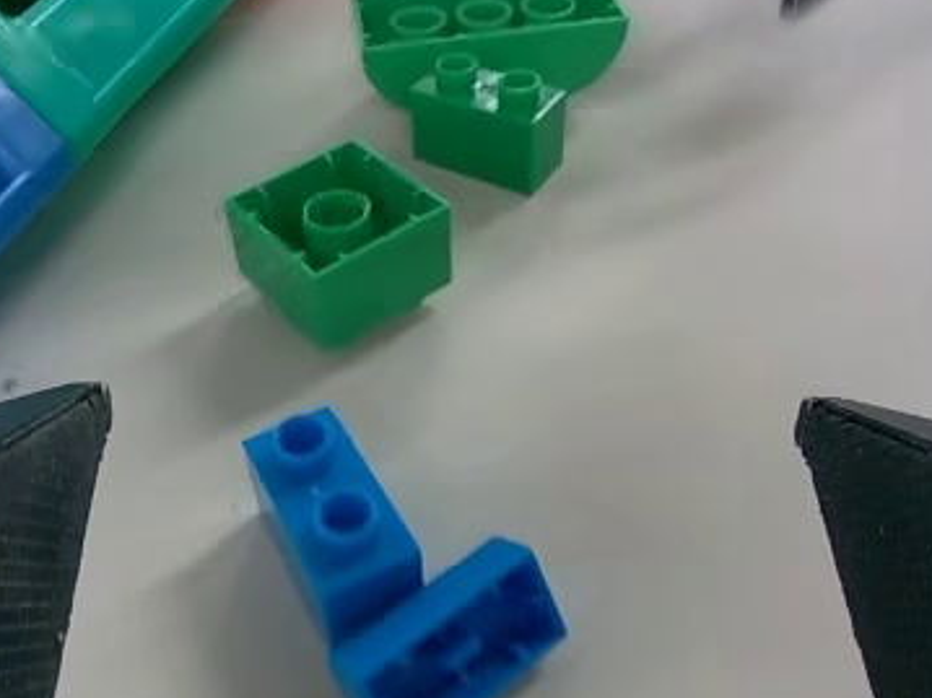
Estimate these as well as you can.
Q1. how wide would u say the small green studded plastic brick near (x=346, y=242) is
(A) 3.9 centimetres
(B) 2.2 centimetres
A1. A

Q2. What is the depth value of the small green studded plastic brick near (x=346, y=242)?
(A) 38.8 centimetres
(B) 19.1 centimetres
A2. B

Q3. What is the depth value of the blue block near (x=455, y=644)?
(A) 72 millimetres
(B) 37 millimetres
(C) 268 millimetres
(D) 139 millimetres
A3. D

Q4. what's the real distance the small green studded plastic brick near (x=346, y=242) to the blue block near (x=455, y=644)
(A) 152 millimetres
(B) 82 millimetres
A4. B

